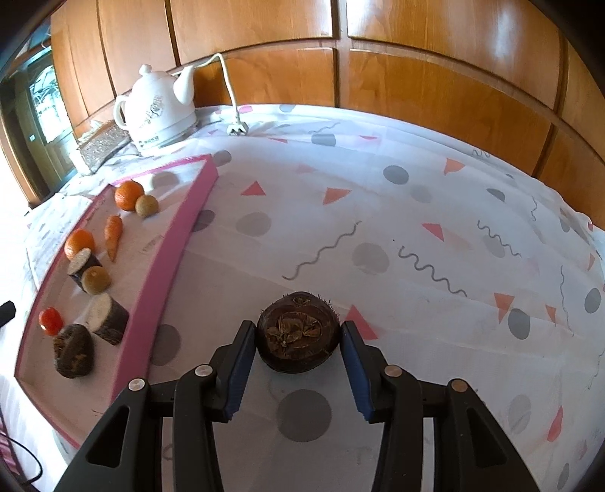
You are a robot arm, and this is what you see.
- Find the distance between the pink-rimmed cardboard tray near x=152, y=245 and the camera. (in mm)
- The depth is 189 millimeters.
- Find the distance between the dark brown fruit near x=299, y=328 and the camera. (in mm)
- The depth is 110 millimeters.
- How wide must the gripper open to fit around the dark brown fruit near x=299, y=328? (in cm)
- It measures about 4.4 centimeters.
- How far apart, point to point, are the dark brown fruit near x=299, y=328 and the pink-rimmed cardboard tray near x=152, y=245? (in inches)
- 6.6 inches or so.
